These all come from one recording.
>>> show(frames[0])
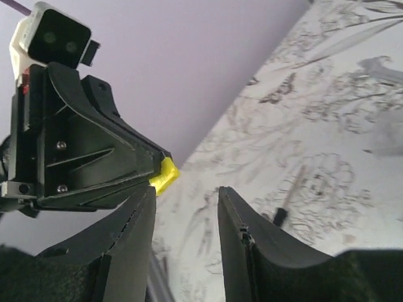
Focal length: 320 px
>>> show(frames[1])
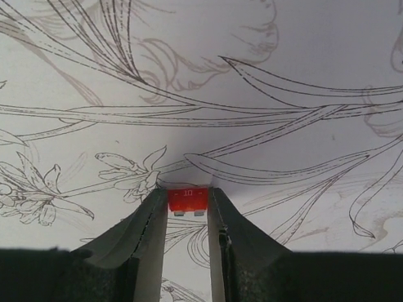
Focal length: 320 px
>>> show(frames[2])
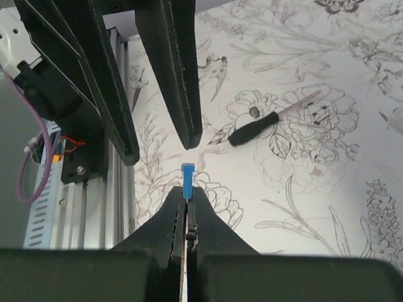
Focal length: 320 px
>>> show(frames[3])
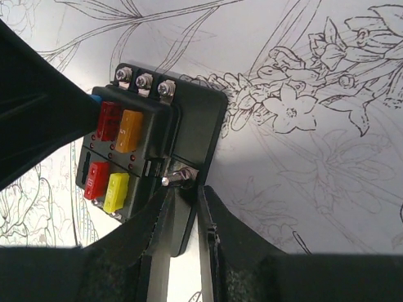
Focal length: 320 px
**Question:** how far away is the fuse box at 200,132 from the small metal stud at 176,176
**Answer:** 2.3cm

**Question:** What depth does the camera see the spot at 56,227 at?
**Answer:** 22.4cm

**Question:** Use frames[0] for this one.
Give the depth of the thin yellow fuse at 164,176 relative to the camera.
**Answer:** 16.8cm

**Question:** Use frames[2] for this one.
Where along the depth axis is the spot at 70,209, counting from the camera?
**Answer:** 43.1cm

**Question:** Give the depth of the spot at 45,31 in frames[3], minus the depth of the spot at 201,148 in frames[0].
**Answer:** -51.9cm

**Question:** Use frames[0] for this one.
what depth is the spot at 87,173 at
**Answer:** 19.6cm

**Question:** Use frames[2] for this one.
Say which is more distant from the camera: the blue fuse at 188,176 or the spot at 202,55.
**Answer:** the spot at 202,55

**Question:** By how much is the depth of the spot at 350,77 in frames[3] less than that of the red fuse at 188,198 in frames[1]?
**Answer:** 3.1cm

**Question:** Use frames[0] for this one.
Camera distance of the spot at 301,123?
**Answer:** 52.9cm

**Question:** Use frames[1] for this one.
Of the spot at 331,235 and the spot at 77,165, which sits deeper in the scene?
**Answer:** the spot at 331,235

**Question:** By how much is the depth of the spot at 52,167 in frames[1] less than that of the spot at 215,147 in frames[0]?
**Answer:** 55.8cm

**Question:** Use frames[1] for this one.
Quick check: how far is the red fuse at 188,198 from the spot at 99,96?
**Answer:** 6.2cm

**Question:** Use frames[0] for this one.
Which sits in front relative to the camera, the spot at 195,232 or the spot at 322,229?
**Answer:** the spot at 322,229

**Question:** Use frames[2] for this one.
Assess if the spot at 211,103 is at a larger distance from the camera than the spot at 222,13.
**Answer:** nope

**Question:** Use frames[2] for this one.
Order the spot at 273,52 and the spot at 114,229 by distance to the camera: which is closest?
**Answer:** the spot at 114,229

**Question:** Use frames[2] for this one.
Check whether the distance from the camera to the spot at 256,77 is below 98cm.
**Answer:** yep

